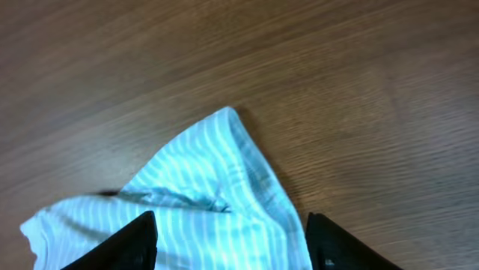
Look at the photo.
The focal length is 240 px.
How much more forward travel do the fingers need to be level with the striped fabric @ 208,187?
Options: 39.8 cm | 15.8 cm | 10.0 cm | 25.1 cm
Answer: 10.0 cm
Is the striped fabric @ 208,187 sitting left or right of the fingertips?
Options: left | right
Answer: left
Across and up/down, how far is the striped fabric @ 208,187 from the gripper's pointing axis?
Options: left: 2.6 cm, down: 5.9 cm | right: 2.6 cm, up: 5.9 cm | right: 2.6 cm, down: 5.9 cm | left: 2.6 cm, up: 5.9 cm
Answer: left: 2.6 cm, down: 5.9 cm
